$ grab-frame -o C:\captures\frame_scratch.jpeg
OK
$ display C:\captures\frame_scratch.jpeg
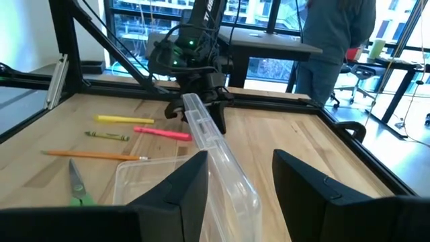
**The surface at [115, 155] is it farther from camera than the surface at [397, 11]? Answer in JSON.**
{"answer": false}

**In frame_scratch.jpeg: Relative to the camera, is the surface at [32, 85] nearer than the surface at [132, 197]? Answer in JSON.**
{"answer": false}

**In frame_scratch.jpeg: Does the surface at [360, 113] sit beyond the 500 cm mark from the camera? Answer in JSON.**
{"answer": false}

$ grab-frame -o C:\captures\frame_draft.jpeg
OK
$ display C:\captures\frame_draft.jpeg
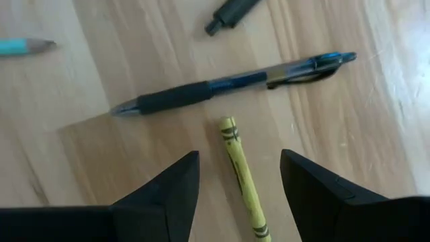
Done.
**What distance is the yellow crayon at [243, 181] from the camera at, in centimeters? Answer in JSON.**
{"answer_cm": 12.5}

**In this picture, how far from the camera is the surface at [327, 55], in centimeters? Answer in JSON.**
{"answer_cm": 12.7}

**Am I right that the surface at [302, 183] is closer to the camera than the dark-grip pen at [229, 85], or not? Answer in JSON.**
{"answer": true}

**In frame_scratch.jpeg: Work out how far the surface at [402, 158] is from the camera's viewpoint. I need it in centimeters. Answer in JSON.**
{"answer_cm": 210.6}

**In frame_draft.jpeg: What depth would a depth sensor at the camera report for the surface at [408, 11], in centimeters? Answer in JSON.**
{"answer_cm": 13.5}

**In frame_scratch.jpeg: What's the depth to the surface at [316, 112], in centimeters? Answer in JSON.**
{"answer_cm": 68.8}

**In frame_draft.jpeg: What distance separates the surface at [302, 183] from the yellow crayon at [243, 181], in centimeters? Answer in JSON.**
{"answer_cm": 4.9}

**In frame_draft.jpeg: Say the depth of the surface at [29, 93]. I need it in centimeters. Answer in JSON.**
{"answer_cm": 12.1}

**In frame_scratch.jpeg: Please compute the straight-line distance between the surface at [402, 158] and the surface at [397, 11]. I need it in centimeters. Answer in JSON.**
{"answer_cm": 237.3}

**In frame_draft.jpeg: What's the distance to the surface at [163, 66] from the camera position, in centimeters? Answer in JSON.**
{"answer_cm": 12.6}

